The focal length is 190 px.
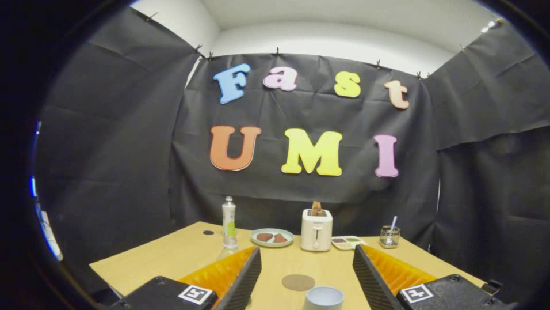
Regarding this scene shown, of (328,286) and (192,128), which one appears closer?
(328,286)

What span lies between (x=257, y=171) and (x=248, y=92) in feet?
2.049

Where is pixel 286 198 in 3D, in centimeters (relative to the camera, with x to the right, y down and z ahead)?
(5.8, 27.2, 99.1)

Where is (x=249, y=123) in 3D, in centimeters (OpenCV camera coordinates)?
(-16.3, -22.5, 113.9)

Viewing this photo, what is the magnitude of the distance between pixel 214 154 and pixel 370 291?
1116 millimetres

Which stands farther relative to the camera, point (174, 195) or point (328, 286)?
point (174, 195)

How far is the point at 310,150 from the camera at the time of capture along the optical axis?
1057 mm

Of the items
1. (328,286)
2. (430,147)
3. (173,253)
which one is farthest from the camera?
(430,147)

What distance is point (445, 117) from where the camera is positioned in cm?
82.7

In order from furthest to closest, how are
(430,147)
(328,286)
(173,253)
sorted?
(430,147), (173,253), (328,286)

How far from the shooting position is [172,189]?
1.012m

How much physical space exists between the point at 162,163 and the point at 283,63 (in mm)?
1132

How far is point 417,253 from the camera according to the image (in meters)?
0.473

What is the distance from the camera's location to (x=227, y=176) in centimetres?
105.6

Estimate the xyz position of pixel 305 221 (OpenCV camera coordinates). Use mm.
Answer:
(114, 297, 674)

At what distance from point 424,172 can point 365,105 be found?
0.657m

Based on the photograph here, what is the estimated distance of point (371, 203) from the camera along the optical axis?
0.932m

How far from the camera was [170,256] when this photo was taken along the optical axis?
0.437m

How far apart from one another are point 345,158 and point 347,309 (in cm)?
90.8

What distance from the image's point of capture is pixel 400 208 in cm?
89.2

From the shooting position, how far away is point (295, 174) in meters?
1.026

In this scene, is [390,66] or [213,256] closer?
[213,256]

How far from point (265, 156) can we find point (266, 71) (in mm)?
732
